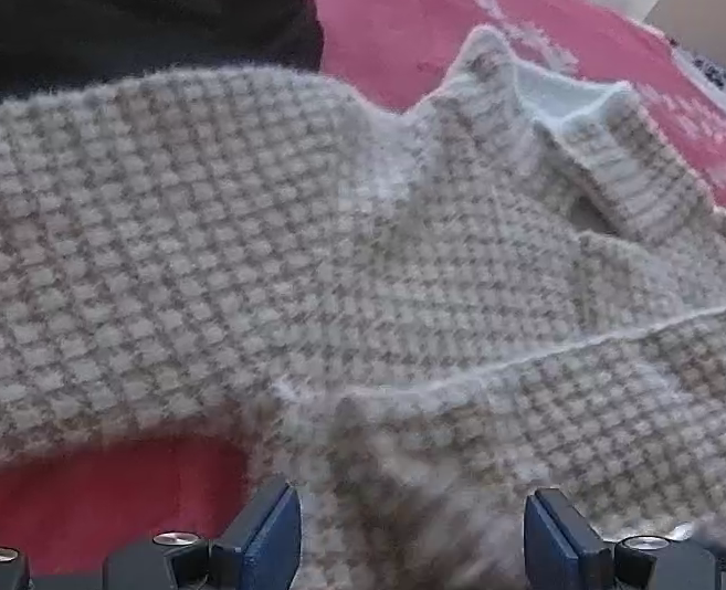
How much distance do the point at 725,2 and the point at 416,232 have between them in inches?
61.50

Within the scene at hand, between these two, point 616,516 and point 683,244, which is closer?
point 616,516

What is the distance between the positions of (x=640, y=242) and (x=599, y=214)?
1.17 inches

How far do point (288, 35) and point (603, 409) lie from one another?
257 millimetres

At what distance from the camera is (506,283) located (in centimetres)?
38.7

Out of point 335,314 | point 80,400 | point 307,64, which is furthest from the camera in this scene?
point 307,64

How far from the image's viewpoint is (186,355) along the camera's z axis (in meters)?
0.292

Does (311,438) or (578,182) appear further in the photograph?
(578,182)

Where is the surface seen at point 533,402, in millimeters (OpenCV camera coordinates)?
(71, 45, 339)

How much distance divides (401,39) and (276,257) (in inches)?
10.01

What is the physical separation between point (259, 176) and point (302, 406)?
0.368ft

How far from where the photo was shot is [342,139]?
391 mm

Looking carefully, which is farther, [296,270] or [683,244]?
[683,244]

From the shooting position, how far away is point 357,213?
0.362 meters

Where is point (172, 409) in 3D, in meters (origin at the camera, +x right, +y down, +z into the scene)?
(-0.066, 0.039, 0.278)

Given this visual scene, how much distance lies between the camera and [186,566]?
0.318 feet

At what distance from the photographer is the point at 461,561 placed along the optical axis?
0.911 ft

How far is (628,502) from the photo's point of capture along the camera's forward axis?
32.7 centimetres

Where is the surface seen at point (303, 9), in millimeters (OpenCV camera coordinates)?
(-36, -164, 456)

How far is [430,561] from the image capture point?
27.6 cm

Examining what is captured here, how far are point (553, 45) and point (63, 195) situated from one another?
0.444m

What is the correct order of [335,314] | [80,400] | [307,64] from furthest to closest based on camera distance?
[307,64] > [335,314] > [80,400]

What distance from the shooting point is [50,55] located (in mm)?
357
